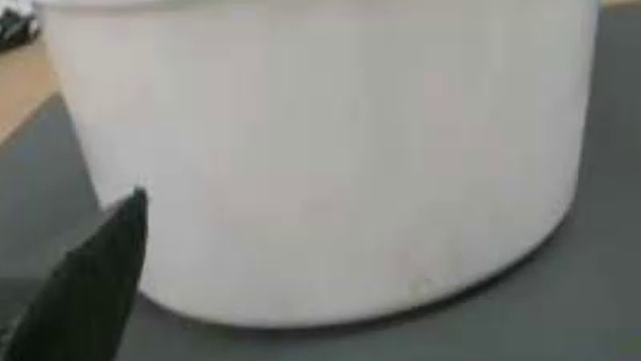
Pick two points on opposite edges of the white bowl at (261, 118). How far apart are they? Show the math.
True size ≈ 17.4 cm
Edges: (84, 151), (591, 59)
Size in the image = √((591 - 84)² + (151 - 59)²) = 515 px
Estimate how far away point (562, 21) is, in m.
0.25
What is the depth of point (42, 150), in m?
0.46
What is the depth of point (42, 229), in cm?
35.8
